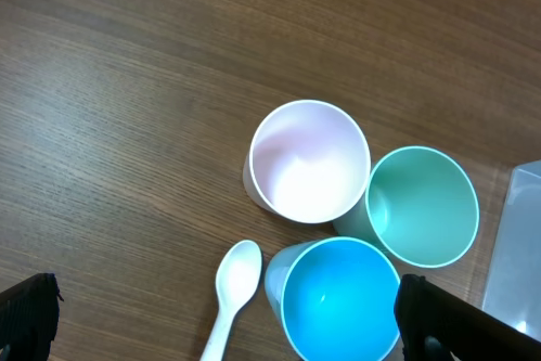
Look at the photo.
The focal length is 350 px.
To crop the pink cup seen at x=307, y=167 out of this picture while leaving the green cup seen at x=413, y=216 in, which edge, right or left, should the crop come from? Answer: Left.
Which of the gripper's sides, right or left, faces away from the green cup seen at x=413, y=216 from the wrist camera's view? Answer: Left.
